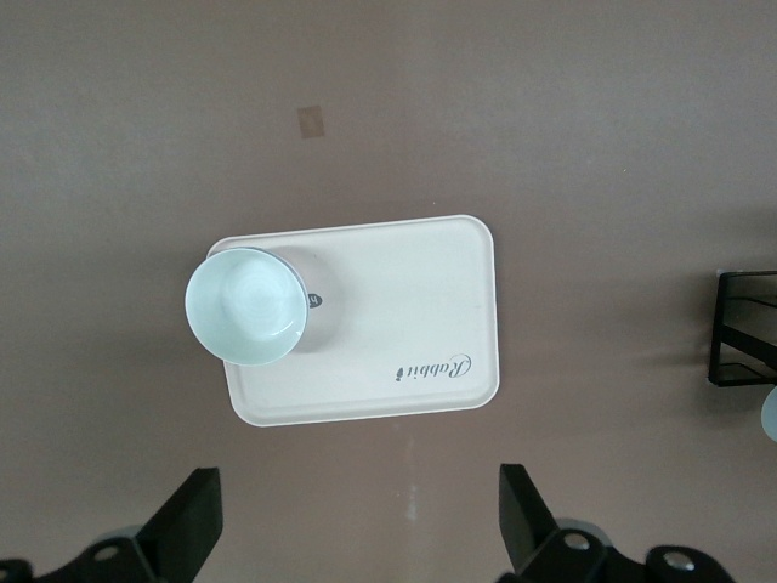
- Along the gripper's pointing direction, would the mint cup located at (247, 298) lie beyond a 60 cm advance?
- No
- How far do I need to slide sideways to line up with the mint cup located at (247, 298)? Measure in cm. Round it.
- Maybe 14 cm to the left.
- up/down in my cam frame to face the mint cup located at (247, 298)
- Direction: up.
